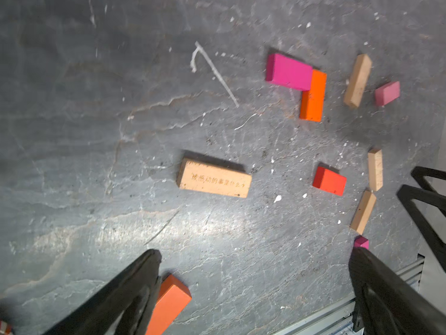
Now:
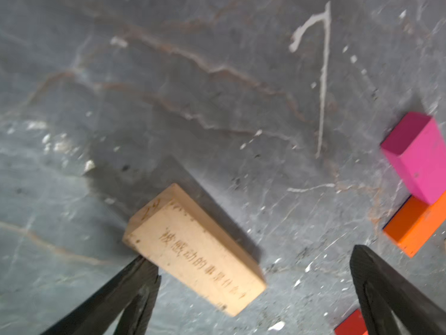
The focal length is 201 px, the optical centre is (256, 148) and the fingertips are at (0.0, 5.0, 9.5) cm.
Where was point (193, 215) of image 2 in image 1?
[199, 163]
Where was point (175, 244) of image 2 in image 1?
[199, 178]
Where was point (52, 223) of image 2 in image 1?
[149, 202]
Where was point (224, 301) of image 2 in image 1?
[236, 192]
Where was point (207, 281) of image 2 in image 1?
[223, 186]
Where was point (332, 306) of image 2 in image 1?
[301, 173]
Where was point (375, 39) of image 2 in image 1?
[227, 39]
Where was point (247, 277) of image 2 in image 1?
[239, 175]
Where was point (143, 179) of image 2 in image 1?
[171, 164]
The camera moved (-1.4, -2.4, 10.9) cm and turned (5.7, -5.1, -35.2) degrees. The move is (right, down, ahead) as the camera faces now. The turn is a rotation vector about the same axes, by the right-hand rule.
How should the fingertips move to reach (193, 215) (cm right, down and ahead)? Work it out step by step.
In image 1: (199, 163)
Lens distortion: small
Corrected for the turn = (199, 163) rotated by (-5.7, 5.1, 35.2) degrees = (213, 152)
Shift in y = 152 - 215 = -63 px
Pixels from centre = 152 - 148 = 4 px
Depth = (focal length * move down - pixels from centre * move ahead) / shift = (201 * (-2.4) - 4 * 10.9) / (-63) = (-482.4 - 43.6) / (-63) = -526 / (-63) = 8.3 cm
Right of the camera: about -2.6 cm
Down from the camera: about 2.6 cm
From the fingertips = (right, down, depth) - fingertips = (-2.6, 2.6, 8.3) - (0.0, 5.0, 9.5) = (-2.6, -2.4, -1.2) cm
Would closing now pinch that exact spot? no
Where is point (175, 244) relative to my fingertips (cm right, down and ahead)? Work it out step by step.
In image 1: (199, 178)
Lens distortion: small
Corrected for the turn = (199, 178) rotated by (-5.7, 5.1, 35.2) degrees = (204, 164)
Shift in y = 164 - 244 = -80 px
Pixels from centre = 164 - 148 = 16 px
Depth = (focal length * move down - pixels from centre * move ahead) / shift = (201 * (-2.4) - 16 * 10.9) / (-80) = (-482.4 - 174.4) / (-80) = -656.8 / (-80) = 8.2 cm
Right of the camera: about -3.3 cm
Down from the camera: about 3.7 cm
From the fingertips = (right, down, depth) - fingertips = (-3.3, 3.7, 8.2) - (0.0, 5.0, 9.5) = (-3.3, -1.3, -1.3) cm
Would closing now pinch that exact spot? no
